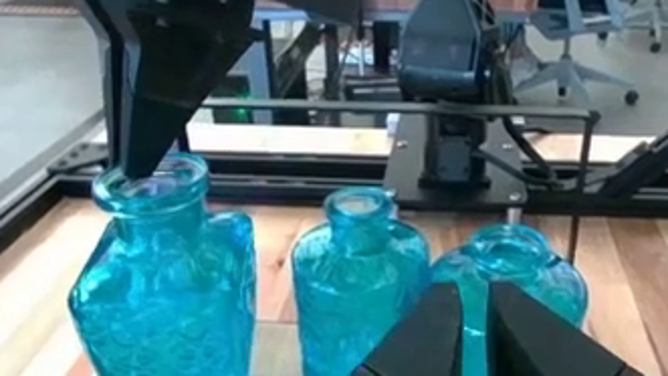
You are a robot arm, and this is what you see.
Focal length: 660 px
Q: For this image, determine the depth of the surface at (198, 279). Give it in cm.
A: 26.9 cm
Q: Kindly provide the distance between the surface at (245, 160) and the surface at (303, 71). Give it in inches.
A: 61.9 in
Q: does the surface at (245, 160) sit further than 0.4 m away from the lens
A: yes
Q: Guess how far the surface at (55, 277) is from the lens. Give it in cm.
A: 52.8 cm
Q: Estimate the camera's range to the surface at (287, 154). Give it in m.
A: 0.661 m
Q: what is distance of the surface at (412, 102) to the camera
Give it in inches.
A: 21.3 in
